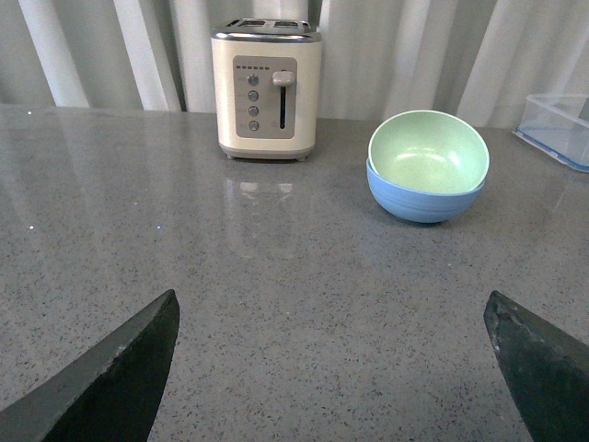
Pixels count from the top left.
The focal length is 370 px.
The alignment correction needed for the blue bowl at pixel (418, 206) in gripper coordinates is 12 centimetres right and 11 centimetres down.
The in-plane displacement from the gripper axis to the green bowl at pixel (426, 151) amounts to 16 centimetres right and 8 centimetres down.
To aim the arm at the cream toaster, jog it 4 centimetres left and 2 centimetres up.
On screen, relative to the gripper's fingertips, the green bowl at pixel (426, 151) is higher.
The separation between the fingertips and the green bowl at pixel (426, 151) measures 42 centimetres.
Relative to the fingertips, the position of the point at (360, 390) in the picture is lower.
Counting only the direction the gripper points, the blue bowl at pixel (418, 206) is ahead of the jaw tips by 27 centimetres.
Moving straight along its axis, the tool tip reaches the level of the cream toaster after 44 centimetres.
